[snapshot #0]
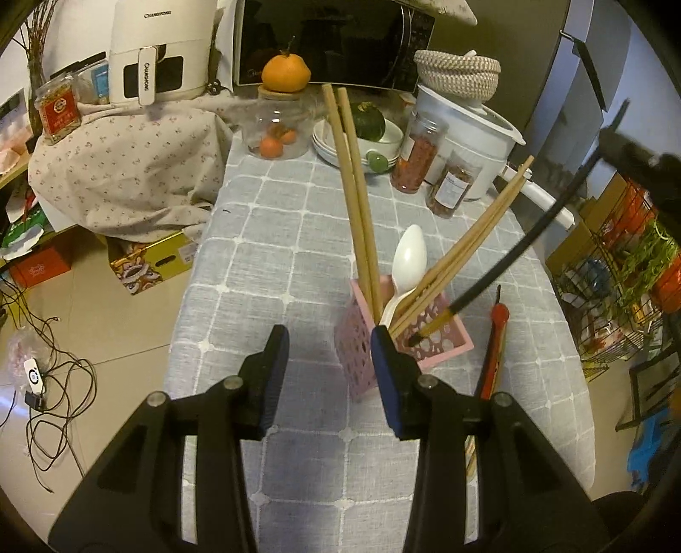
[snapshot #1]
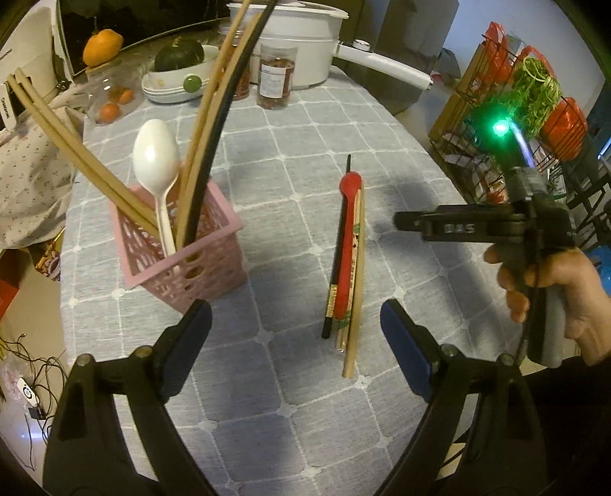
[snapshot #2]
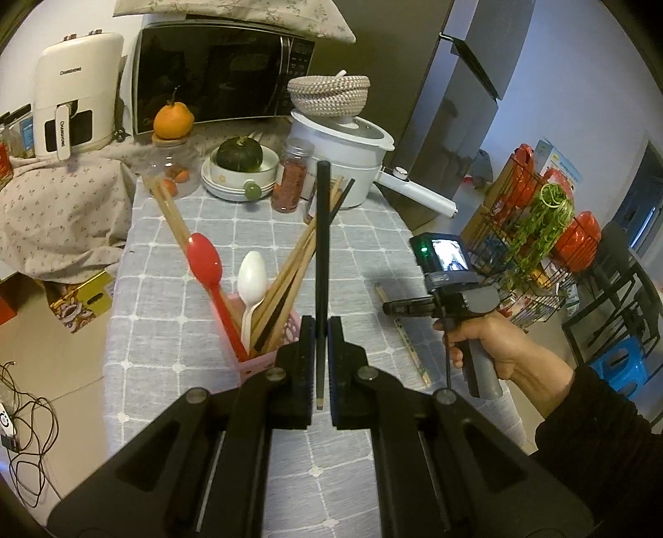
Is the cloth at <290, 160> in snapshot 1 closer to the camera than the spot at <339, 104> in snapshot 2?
Yes

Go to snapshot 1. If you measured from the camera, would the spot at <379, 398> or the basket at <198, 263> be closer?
The basket at <198, 263>

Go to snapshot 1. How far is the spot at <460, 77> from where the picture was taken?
1537mm

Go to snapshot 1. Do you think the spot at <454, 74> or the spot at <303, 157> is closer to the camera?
The spot at <303, 157>

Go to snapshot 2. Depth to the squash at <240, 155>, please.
456mm

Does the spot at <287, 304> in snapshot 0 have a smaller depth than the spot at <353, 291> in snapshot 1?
No

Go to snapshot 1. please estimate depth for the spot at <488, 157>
377mm

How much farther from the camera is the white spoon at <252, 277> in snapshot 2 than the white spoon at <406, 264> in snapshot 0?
49mm

